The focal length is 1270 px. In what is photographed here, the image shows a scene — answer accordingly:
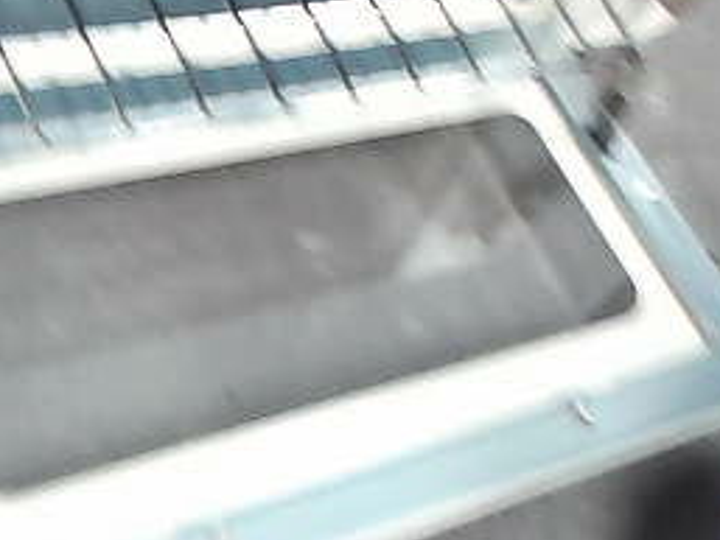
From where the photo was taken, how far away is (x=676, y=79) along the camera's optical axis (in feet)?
1.829

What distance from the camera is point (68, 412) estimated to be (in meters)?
0.362

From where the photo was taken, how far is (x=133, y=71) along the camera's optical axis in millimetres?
383

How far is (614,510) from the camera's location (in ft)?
1.364

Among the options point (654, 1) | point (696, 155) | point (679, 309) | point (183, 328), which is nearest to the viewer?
point (183, 328)

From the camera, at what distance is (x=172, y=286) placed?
1.312 ft

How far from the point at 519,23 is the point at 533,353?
0.468 ft

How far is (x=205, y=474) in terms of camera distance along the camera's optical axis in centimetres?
32.2

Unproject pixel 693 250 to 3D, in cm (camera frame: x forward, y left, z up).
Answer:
(44.0, -11.4, 0.7)

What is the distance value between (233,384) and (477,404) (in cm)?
7.6

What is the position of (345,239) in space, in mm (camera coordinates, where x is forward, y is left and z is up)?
(439, 5, 11)

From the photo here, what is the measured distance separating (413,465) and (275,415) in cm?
5.8

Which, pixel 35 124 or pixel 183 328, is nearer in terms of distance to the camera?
pixel 35 124

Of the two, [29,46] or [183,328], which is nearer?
[29,46]

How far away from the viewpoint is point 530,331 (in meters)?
0.446

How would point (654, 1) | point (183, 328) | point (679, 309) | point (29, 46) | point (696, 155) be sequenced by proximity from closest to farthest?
point (29, 46) < point (183, 328) < point (679, 309) < point (654, 1) < point (696, 155)

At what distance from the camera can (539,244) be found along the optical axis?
472mm

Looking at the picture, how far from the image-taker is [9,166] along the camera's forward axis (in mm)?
353

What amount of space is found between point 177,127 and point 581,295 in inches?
6.57

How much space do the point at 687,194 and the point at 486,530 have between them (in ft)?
0.626

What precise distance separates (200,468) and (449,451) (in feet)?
0.238

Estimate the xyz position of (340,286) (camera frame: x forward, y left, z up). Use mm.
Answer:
(425, 7, -6)

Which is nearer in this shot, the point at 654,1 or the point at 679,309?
the point at 679,309
